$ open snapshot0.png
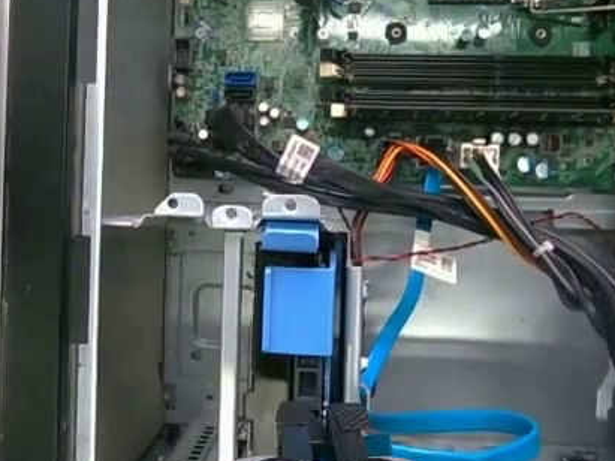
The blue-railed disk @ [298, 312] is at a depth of 17.9 cm.
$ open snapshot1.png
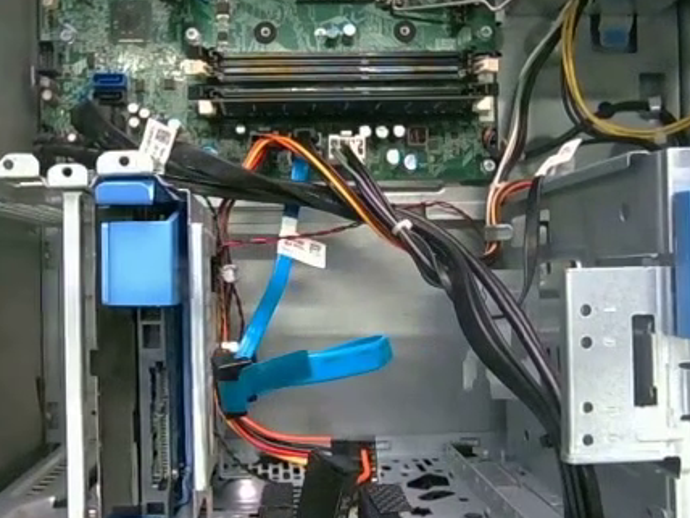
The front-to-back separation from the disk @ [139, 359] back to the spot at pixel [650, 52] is 17.7 cm.
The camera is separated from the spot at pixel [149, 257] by 19.3 cm.
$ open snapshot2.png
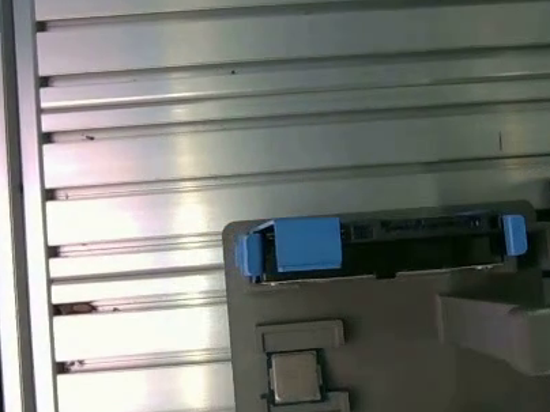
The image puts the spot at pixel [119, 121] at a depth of 38.6 cm.
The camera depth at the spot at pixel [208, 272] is 37.3 cm.
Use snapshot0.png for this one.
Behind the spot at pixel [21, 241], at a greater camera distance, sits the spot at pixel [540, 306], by 16.9 cm.
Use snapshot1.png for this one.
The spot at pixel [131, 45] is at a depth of 33.1 cm.
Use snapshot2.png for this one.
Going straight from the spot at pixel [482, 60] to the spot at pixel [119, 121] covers 26.3 cm.
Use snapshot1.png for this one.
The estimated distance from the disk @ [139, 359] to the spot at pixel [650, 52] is 32.9 cm.
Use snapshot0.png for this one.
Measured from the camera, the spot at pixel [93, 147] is 17.0 cm away.
